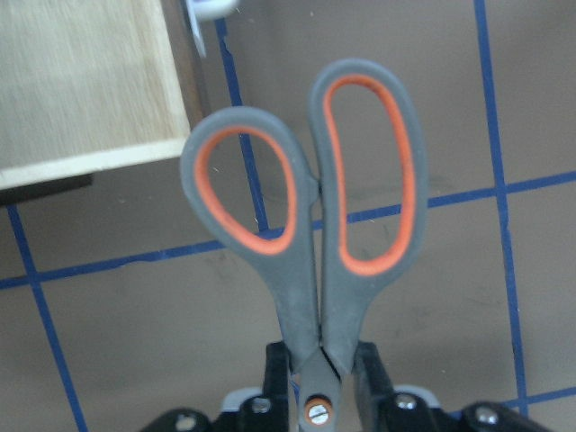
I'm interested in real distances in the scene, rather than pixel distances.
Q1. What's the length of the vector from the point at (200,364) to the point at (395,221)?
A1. 25.5 centimeters

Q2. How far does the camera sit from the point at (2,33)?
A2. 26.5 centimeters

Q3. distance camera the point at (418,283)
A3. 43.4 centimeters

